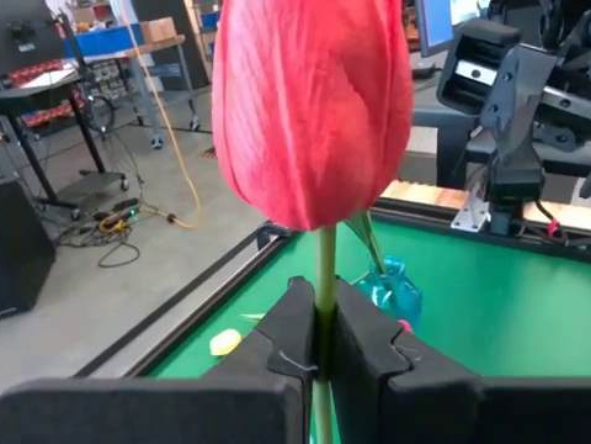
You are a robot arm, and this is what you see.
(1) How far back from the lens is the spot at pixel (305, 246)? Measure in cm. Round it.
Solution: 80 cm
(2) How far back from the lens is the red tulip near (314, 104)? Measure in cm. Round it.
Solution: 7 cm
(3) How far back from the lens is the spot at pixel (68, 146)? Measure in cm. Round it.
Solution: 460 cm
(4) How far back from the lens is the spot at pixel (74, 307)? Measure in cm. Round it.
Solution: 210 cm
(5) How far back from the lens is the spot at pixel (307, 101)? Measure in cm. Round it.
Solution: 7 cm
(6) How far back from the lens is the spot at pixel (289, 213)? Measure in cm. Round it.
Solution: 8 cm
